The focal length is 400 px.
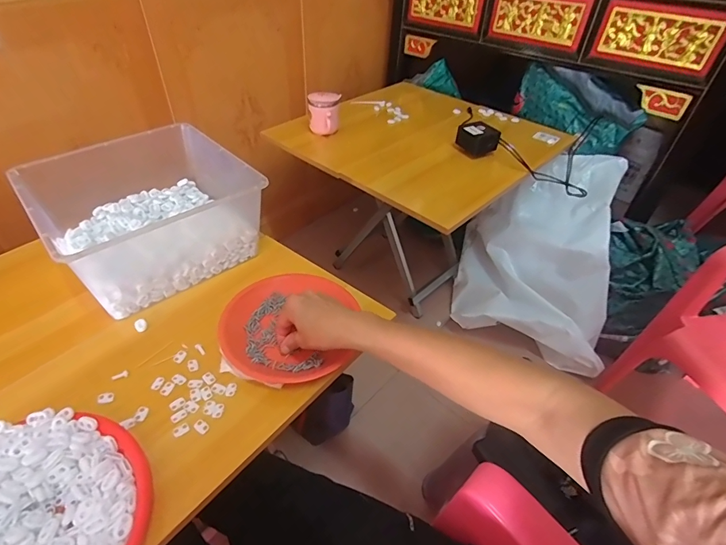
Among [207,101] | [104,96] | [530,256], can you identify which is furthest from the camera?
[530,256]

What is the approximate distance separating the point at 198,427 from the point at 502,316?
83.6cm

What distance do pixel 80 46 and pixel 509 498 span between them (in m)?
1.017

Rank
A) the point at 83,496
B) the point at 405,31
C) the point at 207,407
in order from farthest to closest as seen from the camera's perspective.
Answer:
the point at 405,31 → the point at 207,407 → the point at 83,496

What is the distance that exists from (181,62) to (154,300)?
625mm

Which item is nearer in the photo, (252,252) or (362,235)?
(252,252)

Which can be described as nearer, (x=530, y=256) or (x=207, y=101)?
(x=207, y=101)

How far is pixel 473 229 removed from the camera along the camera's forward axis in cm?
131.8

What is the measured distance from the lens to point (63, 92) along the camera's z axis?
0.768m

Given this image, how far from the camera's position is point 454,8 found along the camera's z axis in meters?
1.169

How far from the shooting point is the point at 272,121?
1191 mm

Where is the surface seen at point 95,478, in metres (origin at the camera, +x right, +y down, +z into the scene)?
(-0.271, 0.209, 0.384)

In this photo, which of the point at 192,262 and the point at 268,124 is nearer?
the point at 192,262

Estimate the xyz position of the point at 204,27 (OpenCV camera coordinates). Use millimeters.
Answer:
(-364, -557, 919)

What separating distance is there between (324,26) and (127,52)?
56.6 cm

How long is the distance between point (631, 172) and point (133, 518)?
189.7 centimetres

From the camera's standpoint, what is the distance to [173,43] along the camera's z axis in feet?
2.896

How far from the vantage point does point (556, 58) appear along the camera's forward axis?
1.085 m

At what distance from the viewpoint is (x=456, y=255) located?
133.2cm

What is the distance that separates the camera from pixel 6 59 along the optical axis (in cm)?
68.5

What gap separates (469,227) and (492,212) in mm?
106

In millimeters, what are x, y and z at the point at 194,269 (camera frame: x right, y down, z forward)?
(-262, -4, 608)

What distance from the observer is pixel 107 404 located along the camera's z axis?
0.466m
